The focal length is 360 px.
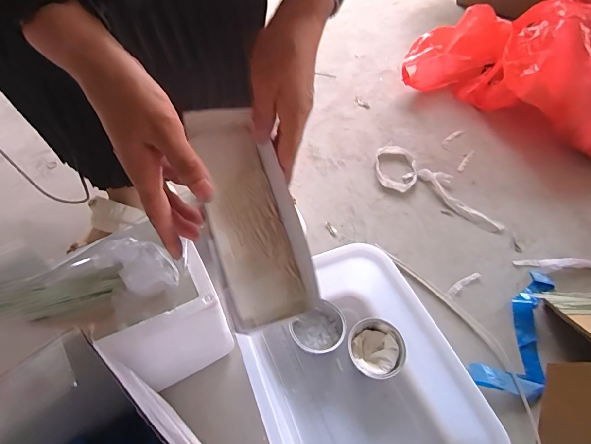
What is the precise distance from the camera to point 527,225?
0.727m

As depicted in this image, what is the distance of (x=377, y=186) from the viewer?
77.7 centimetres

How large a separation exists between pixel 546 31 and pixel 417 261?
668 millimetres

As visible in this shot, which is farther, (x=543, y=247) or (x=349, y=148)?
(x=349, y=148)

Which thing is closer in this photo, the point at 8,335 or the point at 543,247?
the point at 8,335

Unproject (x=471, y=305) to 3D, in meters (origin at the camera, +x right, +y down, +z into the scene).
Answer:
(0.291, 0.137, 0.601)

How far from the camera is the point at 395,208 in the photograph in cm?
74.2

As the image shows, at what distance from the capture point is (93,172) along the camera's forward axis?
0.543m

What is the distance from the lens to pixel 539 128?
2.957 ft

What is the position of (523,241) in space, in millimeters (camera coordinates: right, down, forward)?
(437, 38, 697)

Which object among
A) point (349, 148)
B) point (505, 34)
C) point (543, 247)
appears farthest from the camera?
point (505, 34)

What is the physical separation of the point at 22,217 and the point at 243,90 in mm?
506

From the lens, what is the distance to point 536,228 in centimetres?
72.0

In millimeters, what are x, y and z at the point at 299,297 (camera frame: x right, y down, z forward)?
(4, 77, 369)

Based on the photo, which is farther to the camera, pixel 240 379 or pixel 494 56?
pixel 494 56

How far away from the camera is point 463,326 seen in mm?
589

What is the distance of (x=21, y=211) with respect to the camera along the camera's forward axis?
71.0cm

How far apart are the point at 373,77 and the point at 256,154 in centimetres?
80.8

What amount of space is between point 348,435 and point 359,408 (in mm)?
41

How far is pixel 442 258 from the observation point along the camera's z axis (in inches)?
26.37

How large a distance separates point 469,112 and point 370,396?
0.801m

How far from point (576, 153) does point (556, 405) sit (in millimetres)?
622

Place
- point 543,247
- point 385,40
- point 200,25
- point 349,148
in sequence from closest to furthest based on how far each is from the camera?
point 200,25
point 543,247
point 349,148
point 385,40
